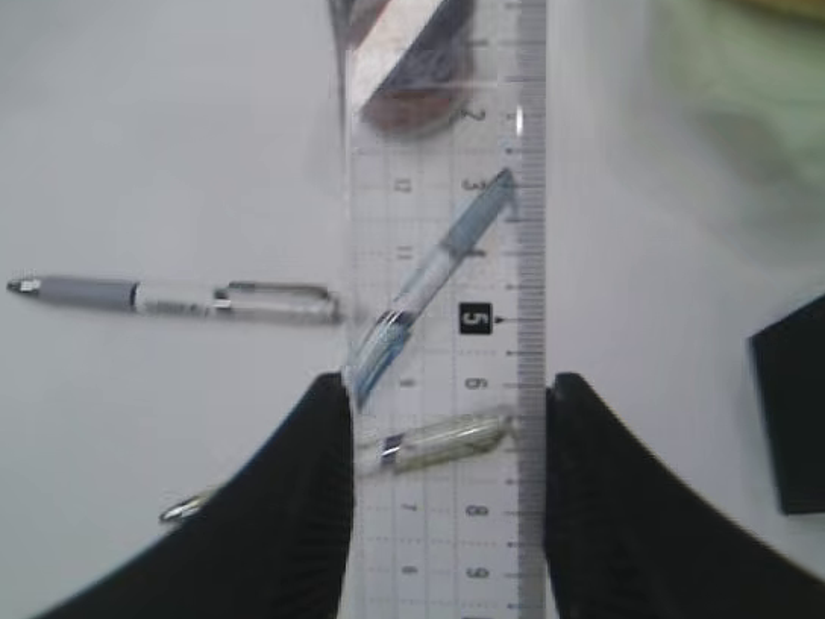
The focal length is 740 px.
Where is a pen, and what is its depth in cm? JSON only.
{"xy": [291, 302], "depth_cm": 33.2}
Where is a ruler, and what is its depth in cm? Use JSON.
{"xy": [446, 549], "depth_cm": 11.8}
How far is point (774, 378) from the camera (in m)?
0.290
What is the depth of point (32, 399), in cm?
31.6
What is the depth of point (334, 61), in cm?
37.6
